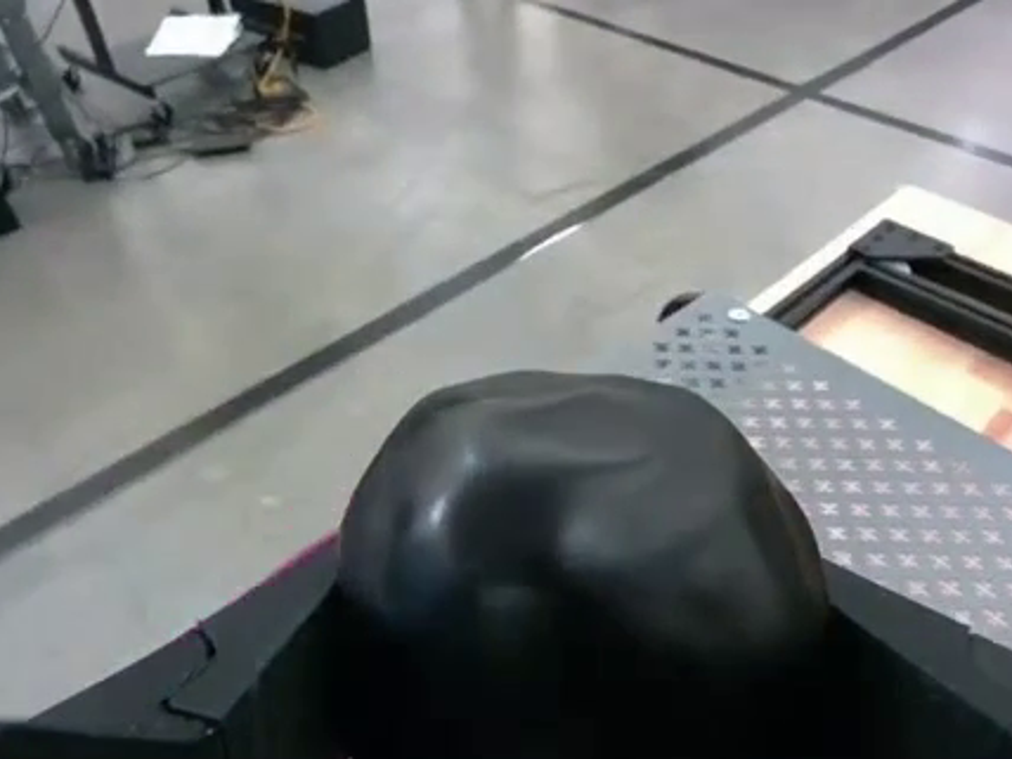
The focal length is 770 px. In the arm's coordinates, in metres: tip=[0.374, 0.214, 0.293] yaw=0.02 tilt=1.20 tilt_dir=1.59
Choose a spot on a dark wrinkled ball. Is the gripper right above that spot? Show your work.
Dark wrinkled ball: pixel (585, 606)
Going straight down, the gripper lands at: (559, 566)
Offset right in the picture ≈ -0.001 m
Offset up in the picture ≈ -0.027 m
Picture right, in the arm's axes = (cos(yaw), sin(yaw)) = (cos(0.02), sin(0.02)) = (1.000, 0.020)
Picture up, in the arm's axes = (-sin(yaw), cos(yaw)) = (-0.020, 1.000)
Move = offset right · picture right + offset up · picture up = -0.001 · (1.000, 0.020) + (-0.027) · (-0.020, 1.000) = (0.000, -0.027) m
New position = tip + move = (0.374, 0.214) + (0.000, -0.027) = (0.374, 0.187) m
Distance to move = √(0.000² + (-0.027)²) = 0.027 m
Lined up (within 0.02 m)? 0.027 ≥ 0.02, so no
